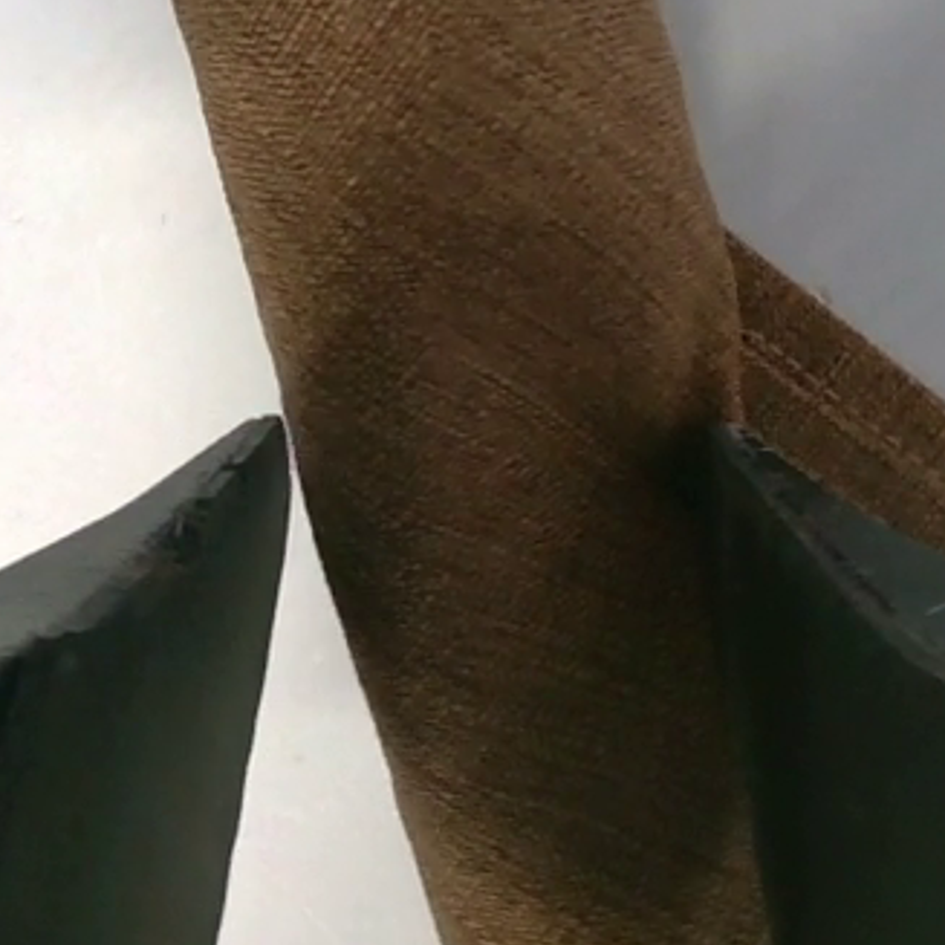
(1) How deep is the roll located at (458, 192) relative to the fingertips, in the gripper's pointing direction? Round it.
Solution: 1 cm.
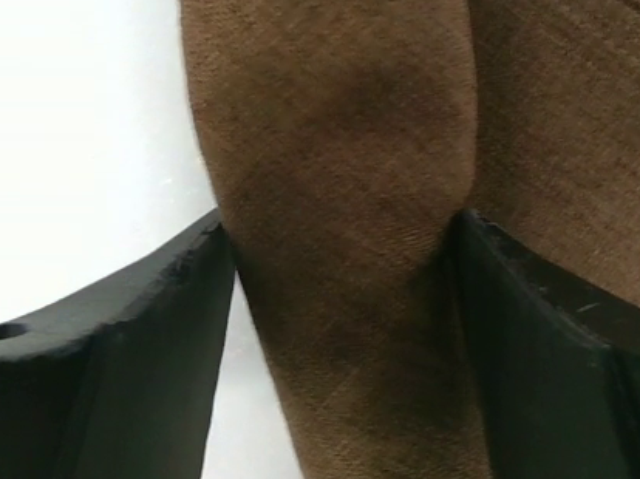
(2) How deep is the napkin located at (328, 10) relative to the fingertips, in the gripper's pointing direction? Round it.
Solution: 2 cm.
